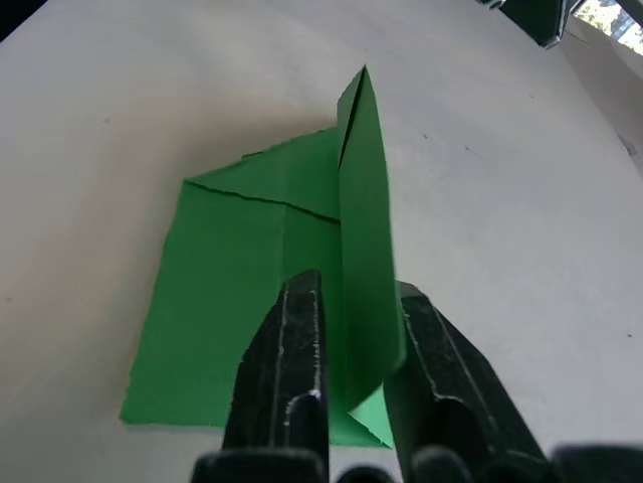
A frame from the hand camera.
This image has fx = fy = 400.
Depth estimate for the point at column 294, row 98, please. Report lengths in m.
0.195 m
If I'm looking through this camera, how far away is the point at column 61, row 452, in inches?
3.3 in
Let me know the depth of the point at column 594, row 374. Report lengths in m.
0.171 m
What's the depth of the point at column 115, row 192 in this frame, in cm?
12.7 cm
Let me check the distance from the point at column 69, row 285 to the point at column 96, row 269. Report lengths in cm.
0.8 cm
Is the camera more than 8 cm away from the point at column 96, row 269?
yes
